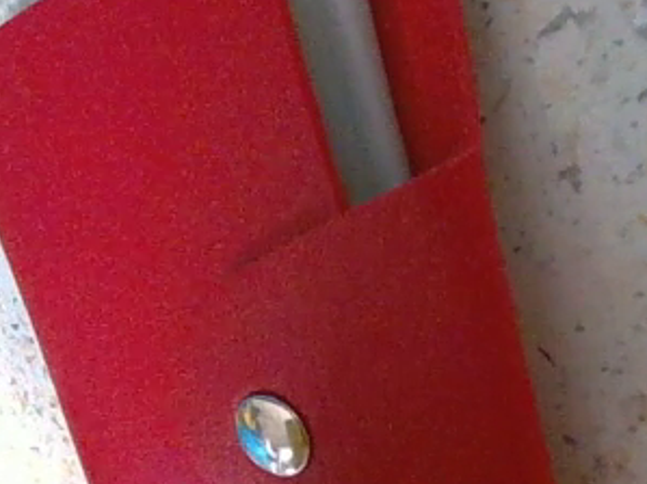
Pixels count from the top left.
When you look at this photo, can you tell me which of the two, point (630, 154) or point (78, 16), is positioned farther away from the camera that took it? Tell me briefly. Point (78, 16) is further away.
Depth reading at the red card holder @ (299, 368) (cm)? Tell me briefly. About 8.9 cm.
Find the depth of point (570, 217). Report lengths in cm. Tell me briefly. The depth is 8.2 cm.
How much distance separates the camera from point (410, 178) (cm)? Tell me briefly. Approximately 8.4 cm.
Next: point (44, 314) or point (349, 44), which is closer to the camera? Tell me briefly. The closer one is point (349, 44).
What distance is point (583, 284) from the camera at (cm)? Tell me briefly. I'd estimate 8.2 cm.
